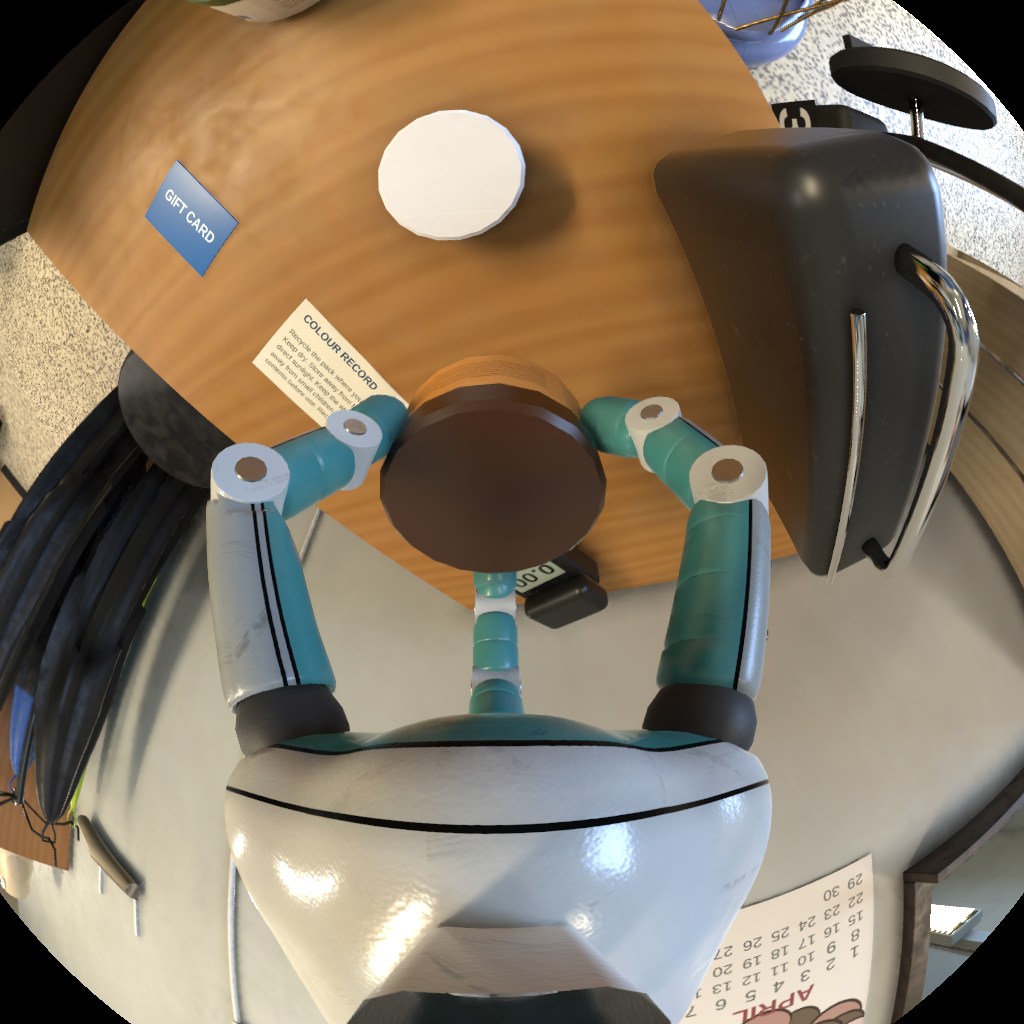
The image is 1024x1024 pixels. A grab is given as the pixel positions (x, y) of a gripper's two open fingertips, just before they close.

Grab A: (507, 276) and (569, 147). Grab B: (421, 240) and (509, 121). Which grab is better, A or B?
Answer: B

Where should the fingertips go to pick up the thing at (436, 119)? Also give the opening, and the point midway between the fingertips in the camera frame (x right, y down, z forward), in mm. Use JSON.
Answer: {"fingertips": [[431, 244], [485, 109]], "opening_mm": 90, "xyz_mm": [-31, -186, 154]}

